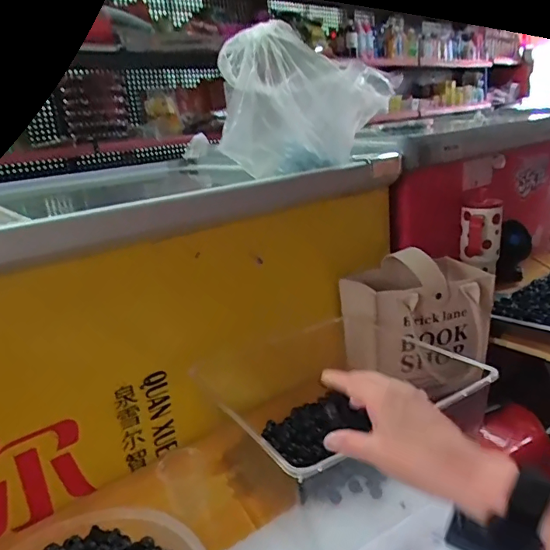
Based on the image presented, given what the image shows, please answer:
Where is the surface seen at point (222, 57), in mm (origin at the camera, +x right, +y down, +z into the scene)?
(-92, -381, 828)

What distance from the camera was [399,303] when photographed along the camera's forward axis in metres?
0.822

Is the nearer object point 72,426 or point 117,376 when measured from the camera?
point 72,426

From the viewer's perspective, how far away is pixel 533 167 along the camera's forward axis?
120.9cm

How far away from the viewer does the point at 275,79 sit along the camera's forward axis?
2.877ft

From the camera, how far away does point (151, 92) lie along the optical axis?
7.595 ft

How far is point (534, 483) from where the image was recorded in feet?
1.086

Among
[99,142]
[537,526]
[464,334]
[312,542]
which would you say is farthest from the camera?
[99,142]

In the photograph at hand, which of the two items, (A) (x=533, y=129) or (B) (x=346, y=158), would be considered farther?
(A) (x=533, y=129)

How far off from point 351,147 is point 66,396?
740 mm

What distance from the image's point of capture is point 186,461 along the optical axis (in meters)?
0.661

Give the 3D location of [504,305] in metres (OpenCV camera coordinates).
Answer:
(0.445, 0.060, 0.918)

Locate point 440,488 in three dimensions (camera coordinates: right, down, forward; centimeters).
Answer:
(12.3, 15.8, 35.2)

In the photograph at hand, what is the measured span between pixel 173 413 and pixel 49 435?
0.619 ft

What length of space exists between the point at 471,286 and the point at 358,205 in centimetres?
26.0

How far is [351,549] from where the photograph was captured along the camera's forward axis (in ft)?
1.805

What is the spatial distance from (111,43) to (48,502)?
6.424ft

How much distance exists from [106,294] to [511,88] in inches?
95.70

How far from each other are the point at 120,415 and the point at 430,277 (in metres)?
0.559

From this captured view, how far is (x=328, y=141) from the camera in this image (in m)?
0.911

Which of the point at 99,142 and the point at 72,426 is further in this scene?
the point at 99,142

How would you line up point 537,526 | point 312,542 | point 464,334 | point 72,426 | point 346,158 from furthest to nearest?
point 346,158
point 464,334
point 72,426
point 312,542
point 537,526

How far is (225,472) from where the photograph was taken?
2.331 feet
